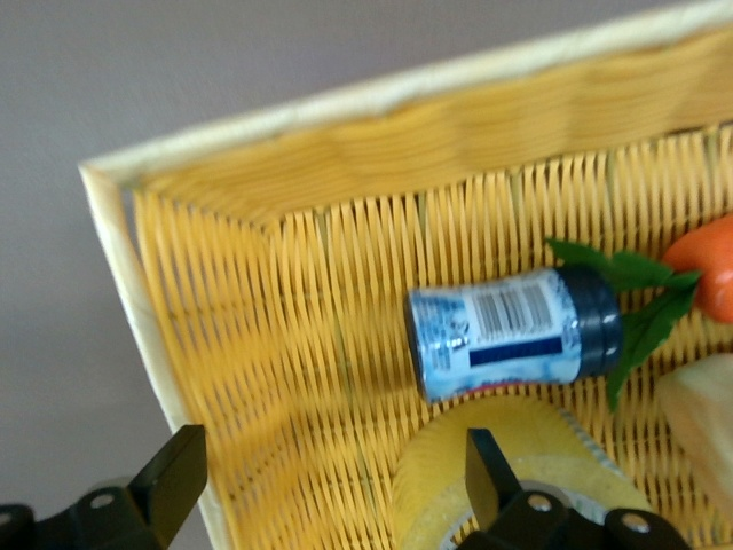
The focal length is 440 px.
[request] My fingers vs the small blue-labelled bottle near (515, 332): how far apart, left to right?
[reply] right by 0.065 m
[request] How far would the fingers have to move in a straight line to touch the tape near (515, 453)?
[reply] ~0.070 m
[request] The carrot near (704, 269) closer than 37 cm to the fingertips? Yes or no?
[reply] yes
